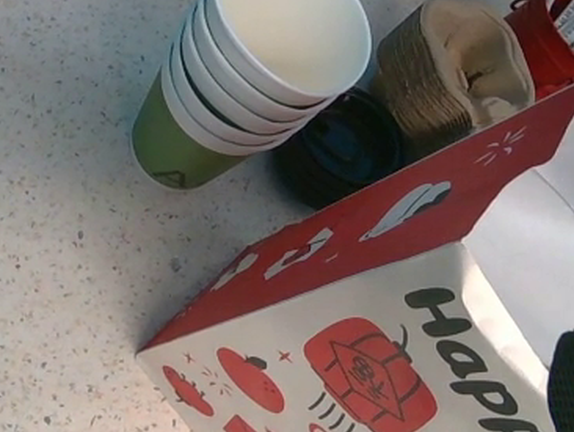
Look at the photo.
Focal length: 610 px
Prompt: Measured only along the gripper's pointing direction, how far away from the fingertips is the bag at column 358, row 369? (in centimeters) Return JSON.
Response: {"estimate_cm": 8.2}

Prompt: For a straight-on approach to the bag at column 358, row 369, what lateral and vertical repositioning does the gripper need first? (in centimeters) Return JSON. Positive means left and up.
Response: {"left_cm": -3.5, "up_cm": -8.9}

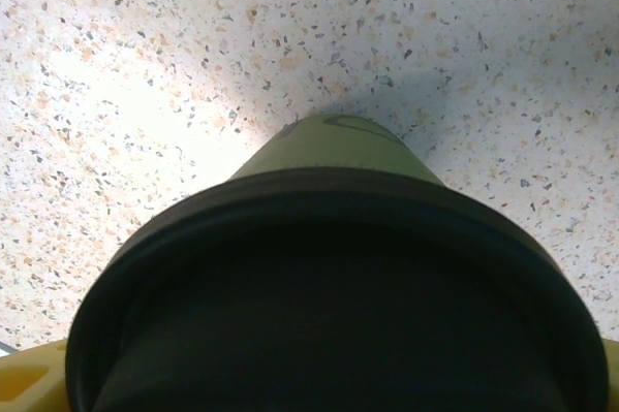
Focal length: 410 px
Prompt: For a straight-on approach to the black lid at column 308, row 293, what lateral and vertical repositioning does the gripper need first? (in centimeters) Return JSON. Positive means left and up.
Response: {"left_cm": 0.3, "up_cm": 3.8}

